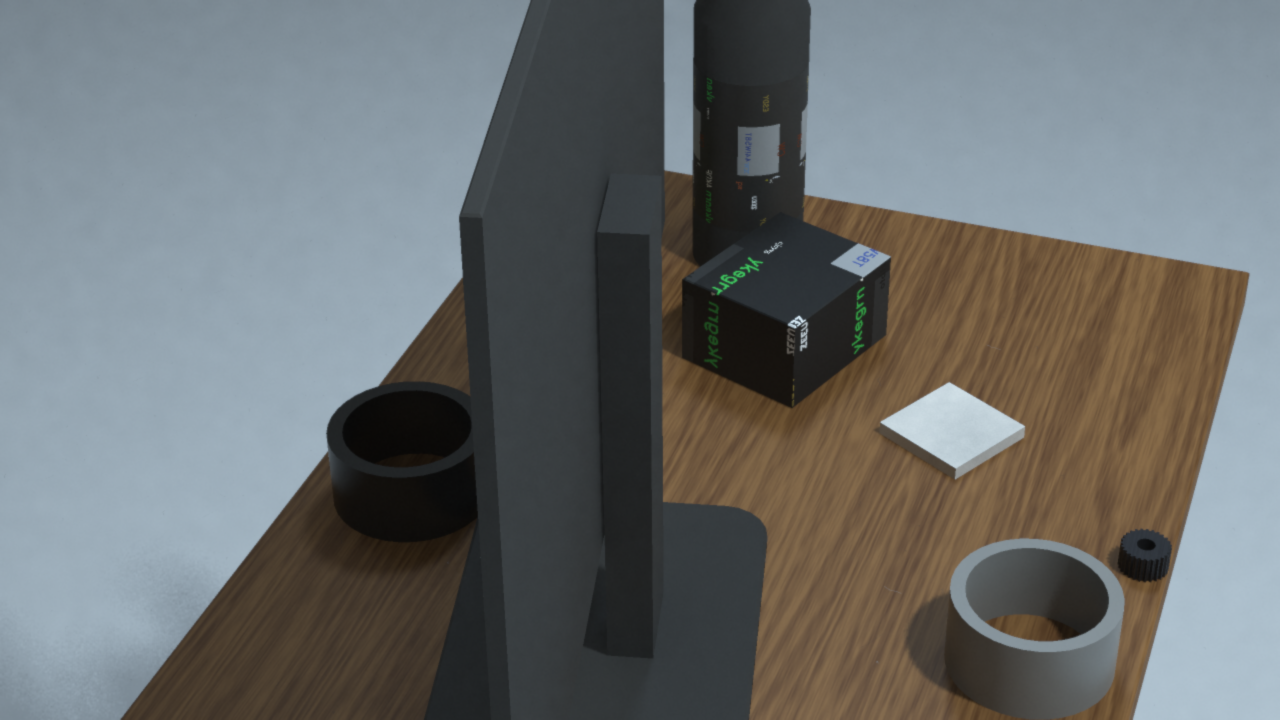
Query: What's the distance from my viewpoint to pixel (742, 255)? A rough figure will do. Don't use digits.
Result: One hundred forty-nine centimetres.
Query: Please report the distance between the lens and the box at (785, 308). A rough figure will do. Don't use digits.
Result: One hundred forty-four centimetres.
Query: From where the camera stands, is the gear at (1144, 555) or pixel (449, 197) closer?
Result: The gear at (1144, 555).
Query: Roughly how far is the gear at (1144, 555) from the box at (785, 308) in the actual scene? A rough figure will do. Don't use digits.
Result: Twenty-seven centimetres.
